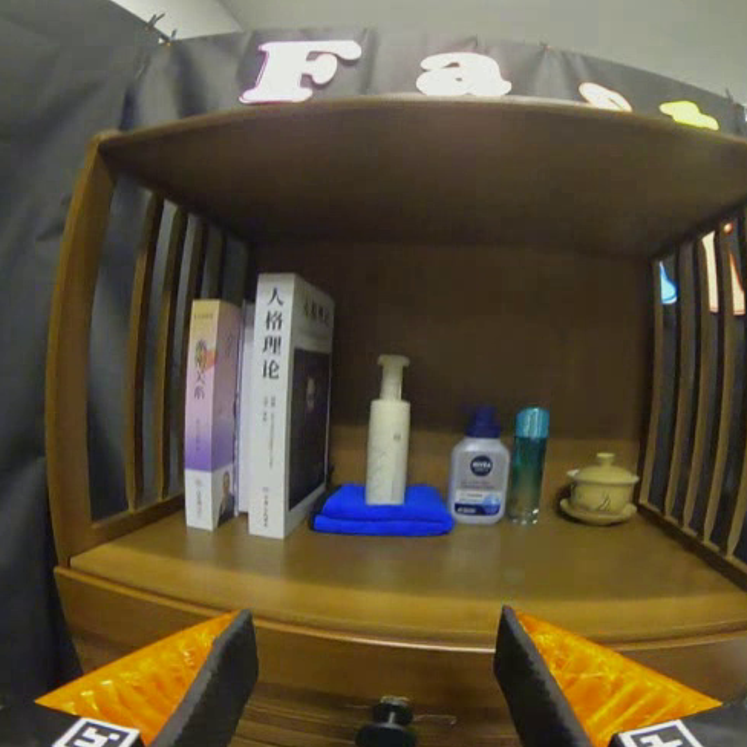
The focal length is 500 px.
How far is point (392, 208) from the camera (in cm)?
48.2
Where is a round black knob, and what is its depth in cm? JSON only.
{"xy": [388, 740], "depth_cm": 24.1}
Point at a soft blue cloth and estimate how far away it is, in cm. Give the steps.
Position in the image: (348, 518)
Opposite edges: (319, 509), (446, 509)
Size in pixels = 446 - 319 = 127 px
Actual size: about 12.2 cm
Depth = focal length * actual size / size in pixels = 500 * 12.2 / 127 = 48.0 cm
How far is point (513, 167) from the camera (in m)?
0.360
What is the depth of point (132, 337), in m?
0.402
